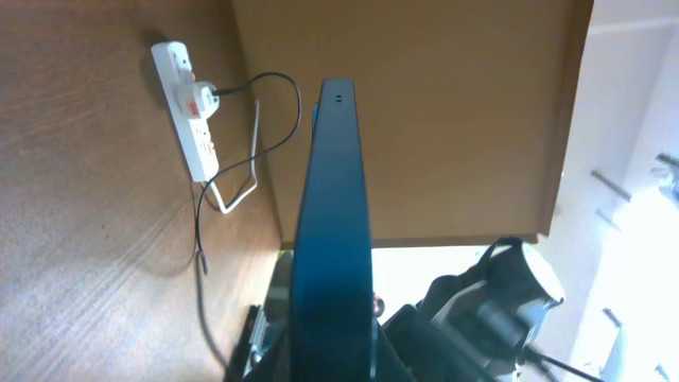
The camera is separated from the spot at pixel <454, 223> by 103.4 cm.
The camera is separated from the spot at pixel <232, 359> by 63.7 cm.
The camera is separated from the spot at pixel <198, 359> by 51.8 cm.
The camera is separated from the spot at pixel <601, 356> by 322.4 cm.
